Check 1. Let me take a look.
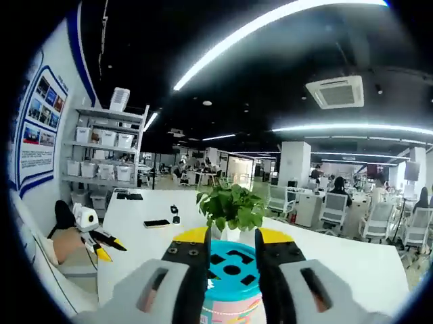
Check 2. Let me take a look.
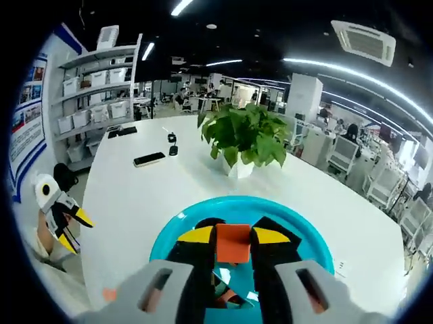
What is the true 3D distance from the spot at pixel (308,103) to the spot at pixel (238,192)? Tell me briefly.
Roughly 5.43 m.

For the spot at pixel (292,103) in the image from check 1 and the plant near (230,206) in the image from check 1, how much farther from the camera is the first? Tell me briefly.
2.09 m, approximately.

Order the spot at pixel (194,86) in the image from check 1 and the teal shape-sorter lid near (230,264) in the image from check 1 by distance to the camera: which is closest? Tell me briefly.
The teal shape-sorter lid near (230,264) in the image from check 1 is nearer.

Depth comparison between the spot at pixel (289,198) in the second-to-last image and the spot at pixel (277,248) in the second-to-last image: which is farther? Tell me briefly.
Farther: the spot at pixel (289,198) in the second-to-last image

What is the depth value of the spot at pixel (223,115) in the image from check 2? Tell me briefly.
That's 0.45 m.

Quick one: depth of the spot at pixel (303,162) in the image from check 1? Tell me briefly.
It's roughly 5.01 m from the lens.

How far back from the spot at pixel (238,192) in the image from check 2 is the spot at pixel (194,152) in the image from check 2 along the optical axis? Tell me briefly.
My estimate is 0.24 m.

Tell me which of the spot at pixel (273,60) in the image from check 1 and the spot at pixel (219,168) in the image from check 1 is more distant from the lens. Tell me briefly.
I'd go with the spot at pixel (219,168) in the image from check 1.

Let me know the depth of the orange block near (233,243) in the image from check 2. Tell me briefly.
Around 0.10 m.

